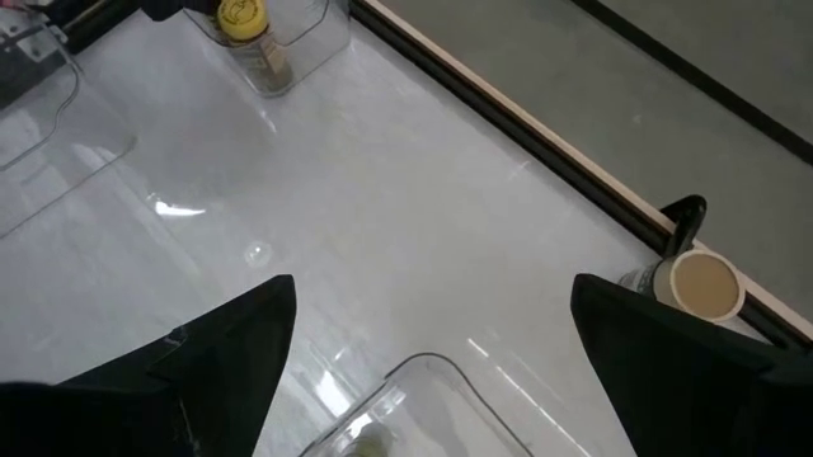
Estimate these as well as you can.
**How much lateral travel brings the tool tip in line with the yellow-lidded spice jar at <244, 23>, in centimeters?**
left 17.0

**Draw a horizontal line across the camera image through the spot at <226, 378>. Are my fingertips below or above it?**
above

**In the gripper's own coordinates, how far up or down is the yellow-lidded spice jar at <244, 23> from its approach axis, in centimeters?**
up 10.3

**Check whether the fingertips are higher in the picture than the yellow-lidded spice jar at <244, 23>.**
no

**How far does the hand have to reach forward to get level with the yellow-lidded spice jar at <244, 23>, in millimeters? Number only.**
359

